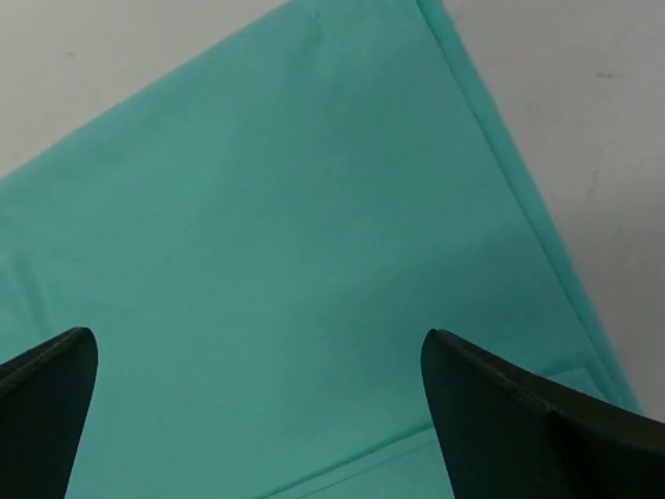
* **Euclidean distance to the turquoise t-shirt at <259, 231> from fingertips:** 14.7 cm
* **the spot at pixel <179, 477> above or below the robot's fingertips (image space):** below
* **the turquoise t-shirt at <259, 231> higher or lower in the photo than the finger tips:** higher
